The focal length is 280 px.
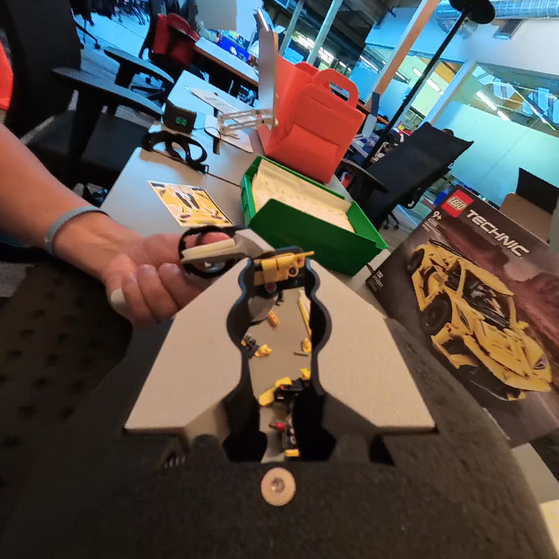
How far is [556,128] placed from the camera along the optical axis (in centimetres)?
383.8

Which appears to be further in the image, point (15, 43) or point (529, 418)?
point (15, 43)

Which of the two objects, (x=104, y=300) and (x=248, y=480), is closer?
(x=248, y=480)

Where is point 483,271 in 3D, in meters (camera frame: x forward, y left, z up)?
(0.464, -0.340, 0.010)

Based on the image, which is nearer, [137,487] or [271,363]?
[137,487]

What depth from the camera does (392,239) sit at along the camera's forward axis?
3.244 metres

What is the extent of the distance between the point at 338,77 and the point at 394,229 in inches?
119.81

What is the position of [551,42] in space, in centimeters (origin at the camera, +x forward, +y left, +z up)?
(384.8, -361.2, 312.1)

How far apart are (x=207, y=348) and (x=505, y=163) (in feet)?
17.295

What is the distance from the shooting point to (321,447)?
0.878 ft

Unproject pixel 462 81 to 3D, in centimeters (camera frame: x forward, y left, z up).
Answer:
(496.0, -313.9, 336.1)

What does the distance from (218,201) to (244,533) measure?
0.620 metres

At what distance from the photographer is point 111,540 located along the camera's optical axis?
4.2 cm

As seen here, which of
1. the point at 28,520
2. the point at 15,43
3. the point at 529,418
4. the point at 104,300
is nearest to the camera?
the point at 28,520

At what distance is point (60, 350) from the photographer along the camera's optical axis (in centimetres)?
23.4

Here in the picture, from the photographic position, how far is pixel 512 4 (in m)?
3.504

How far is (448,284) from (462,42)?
689.9 centimetres

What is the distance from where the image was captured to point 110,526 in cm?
4.4

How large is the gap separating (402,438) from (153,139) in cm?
73.5

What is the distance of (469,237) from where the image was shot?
0.493 meters

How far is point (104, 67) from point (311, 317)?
4255 millimetres

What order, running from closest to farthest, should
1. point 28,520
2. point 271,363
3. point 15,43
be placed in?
point 28,520
point 271,363
point 15,43

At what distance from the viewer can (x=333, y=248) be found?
0.579m
